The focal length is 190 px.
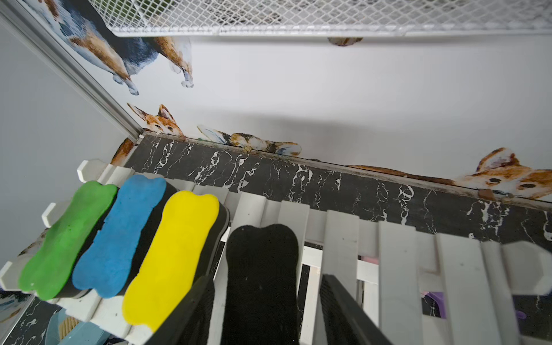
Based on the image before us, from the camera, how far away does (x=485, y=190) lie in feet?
1.284

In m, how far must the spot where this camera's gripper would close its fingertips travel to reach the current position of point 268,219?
0.047

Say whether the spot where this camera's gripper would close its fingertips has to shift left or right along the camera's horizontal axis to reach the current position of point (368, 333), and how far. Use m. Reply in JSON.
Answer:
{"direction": "right", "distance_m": 0.030}

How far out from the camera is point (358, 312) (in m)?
0.067

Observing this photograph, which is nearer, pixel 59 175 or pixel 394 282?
pixel 394 282

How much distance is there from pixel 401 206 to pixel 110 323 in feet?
1.511

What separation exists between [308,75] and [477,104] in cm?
24.6

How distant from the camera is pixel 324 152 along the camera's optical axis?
46.4 centimetres

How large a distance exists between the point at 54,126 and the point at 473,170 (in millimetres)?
916

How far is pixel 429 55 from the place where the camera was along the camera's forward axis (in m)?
0.248

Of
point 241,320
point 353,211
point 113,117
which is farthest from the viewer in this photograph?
point 113,117

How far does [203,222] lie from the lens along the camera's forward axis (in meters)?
0.119

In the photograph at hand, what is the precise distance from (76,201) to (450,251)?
0.249m

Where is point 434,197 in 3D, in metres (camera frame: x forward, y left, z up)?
(0.389, -0.337, -0.043)

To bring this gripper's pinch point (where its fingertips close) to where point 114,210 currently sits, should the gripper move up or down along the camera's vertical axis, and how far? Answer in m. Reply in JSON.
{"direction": "up", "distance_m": 0.028}

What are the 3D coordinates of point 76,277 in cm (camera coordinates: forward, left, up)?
(11.4, 11.3, -5.7)

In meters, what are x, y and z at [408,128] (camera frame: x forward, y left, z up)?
(0.341, -0.250, 0.077)

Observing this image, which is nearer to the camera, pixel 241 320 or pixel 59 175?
pixel 241 320

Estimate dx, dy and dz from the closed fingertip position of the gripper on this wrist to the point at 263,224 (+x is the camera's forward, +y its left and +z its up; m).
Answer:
(0.040, 0.003, 0.018)

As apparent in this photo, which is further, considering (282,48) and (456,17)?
(282,48)

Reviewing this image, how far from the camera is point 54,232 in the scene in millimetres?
132

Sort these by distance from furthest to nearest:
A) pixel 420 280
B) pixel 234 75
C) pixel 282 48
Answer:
1. pixel 234 75
2. pixel 282 48
3. pixel 420 280

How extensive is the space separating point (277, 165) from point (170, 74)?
29.9cm

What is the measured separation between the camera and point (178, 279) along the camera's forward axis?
0.343 ft

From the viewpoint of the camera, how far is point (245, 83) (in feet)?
1.214

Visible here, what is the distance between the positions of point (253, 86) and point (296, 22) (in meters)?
0.239

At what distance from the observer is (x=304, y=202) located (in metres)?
0.430
